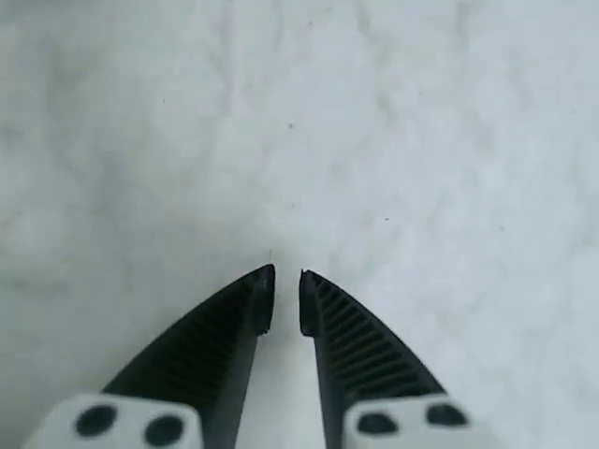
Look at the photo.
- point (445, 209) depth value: 154 millimeters
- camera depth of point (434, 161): 155 millimeters
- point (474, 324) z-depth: 152 millimeters
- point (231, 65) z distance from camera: 153 millimeters
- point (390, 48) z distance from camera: 156 millimeters
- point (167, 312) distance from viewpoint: 151 millimeters
